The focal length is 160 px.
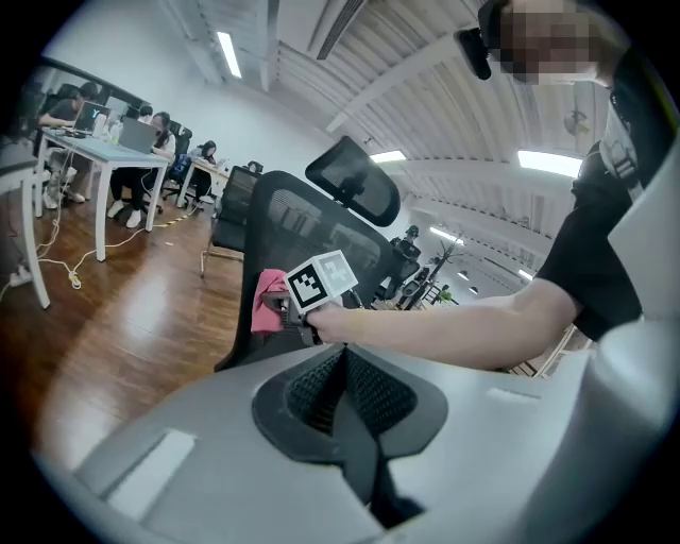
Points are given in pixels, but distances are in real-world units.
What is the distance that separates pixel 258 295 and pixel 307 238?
17.6 cm

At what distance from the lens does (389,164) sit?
3251mm

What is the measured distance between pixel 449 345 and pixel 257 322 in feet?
1.11

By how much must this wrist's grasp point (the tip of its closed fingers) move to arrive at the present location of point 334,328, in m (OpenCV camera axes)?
(-0.021, 0.034, 0.109)

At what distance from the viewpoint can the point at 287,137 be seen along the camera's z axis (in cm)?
274.7

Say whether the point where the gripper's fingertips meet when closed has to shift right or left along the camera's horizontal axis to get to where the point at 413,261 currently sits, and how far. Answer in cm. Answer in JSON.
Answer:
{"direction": "right", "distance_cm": 86.2}

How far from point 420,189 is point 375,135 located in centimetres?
190.4

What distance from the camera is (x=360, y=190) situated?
0.47m

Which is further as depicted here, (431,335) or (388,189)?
(388,189)

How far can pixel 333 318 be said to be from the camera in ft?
0.73

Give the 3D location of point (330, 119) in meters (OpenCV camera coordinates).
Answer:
(-0.262, -3.182, 2.723)

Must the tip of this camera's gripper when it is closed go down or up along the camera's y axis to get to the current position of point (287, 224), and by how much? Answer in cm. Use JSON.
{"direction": "up", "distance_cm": 15.0}

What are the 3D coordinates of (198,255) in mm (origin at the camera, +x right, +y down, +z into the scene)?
(-1447, -119, 1284)

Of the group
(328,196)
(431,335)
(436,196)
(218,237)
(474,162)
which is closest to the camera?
(431,335)

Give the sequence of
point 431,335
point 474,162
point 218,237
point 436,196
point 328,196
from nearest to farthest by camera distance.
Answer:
point 431,335 < point 328,196 < point 218,237 < point 474,162 < point 436,196

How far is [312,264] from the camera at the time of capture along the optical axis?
0.22 metres

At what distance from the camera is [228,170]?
6.997ft

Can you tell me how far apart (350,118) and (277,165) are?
174.9cm

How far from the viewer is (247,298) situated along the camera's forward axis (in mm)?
306

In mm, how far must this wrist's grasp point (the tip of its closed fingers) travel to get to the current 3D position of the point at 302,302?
137

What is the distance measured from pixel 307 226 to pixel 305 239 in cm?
3.2

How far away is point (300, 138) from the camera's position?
112.16 inches

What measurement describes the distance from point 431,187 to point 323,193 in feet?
13.29

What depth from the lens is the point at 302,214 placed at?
0.37 metres

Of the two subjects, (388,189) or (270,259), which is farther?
(388,189)

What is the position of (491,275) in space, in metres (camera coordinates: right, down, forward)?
(4.350, 0.245, 3.732)
